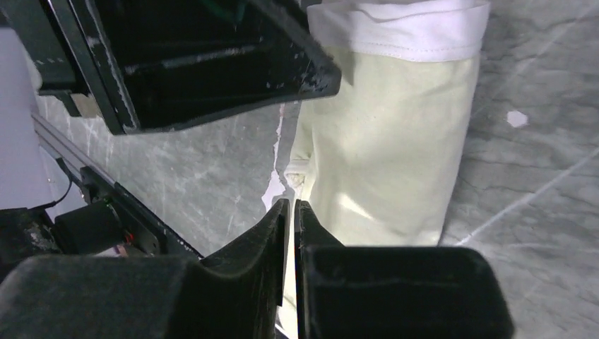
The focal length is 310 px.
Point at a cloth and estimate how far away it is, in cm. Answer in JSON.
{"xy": [373, 166], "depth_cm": 13.8}
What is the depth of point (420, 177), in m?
0.13
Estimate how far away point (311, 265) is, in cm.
3.4
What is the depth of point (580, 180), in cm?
11.6
